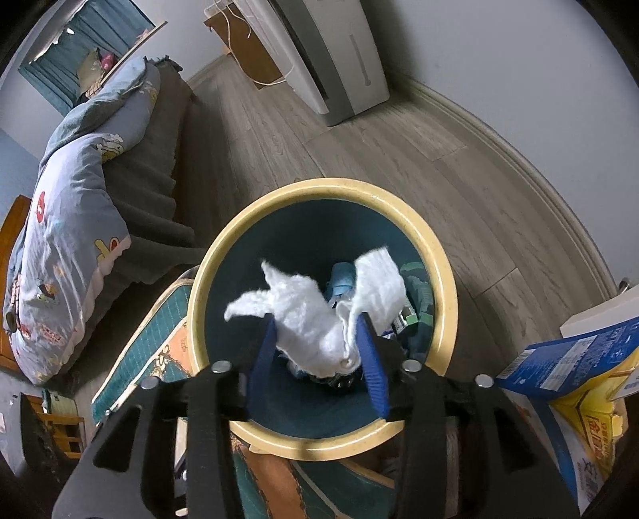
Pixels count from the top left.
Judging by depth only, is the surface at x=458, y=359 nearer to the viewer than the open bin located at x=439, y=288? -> no
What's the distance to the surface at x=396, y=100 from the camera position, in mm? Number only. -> 618
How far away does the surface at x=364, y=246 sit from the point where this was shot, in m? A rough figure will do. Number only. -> 0.31
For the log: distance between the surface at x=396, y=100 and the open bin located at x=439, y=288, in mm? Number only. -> 714
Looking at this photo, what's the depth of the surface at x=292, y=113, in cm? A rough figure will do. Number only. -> 78
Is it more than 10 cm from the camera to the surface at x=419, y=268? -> yes
